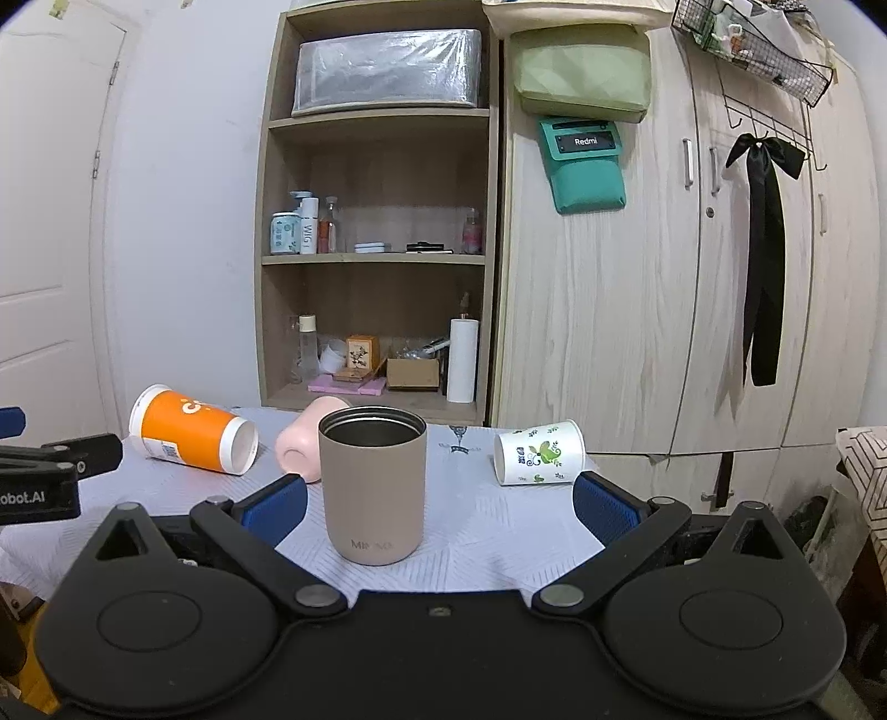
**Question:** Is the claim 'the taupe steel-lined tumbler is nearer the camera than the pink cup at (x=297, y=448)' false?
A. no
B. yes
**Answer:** A

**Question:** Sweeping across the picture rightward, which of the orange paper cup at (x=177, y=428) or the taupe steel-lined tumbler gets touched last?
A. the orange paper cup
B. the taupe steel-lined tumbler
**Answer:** B

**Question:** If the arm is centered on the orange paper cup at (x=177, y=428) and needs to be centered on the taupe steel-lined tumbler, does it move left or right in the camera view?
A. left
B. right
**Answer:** B

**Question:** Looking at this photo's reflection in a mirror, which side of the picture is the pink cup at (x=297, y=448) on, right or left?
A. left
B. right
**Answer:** B

